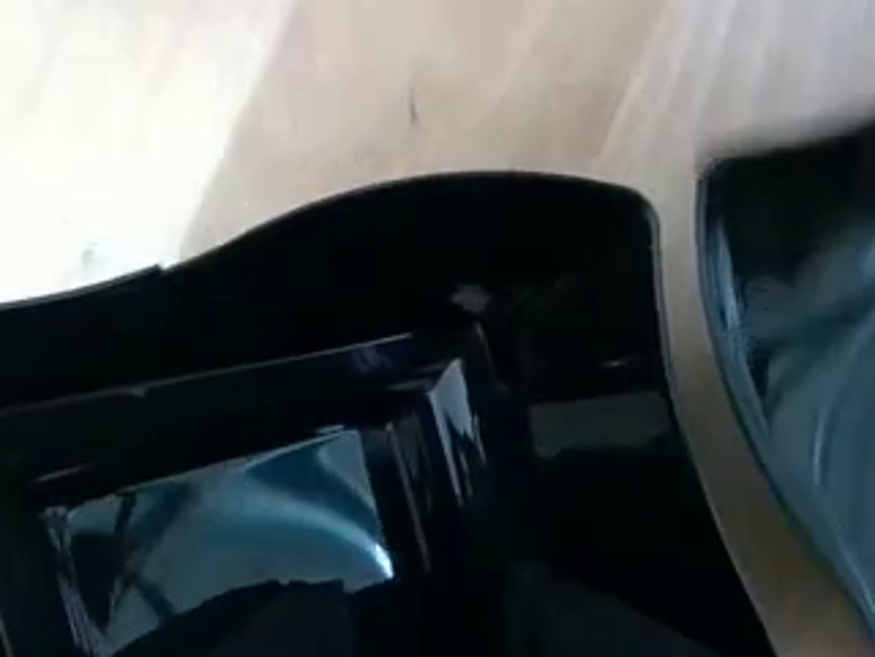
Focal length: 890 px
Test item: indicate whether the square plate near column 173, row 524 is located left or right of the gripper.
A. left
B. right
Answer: A
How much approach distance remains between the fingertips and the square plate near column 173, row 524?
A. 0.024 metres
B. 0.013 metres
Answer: B
